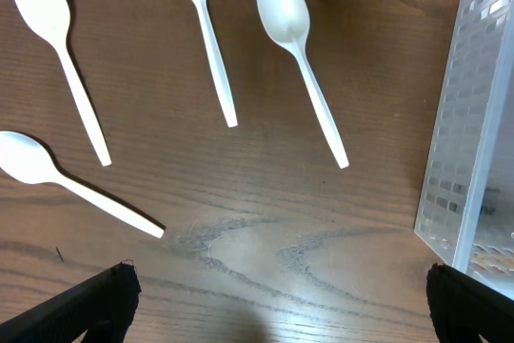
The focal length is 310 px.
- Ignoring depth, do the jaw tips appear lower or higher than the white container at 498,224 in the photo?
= lower
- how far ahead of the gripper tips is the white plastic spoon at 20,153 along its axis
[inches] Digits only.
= 6.7
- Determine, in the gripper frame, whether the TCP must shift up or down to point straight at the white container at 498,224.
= down
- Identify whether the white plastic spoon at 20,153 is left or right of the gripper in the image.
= left
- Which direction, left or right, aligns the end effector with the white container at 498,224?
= right
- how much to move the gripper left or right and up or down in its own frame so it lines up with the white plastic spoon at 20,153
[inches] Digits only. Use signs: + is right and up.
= -8.7, -1.1
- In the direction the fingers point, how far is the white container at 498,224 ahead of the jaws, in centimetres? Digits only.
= 15.5
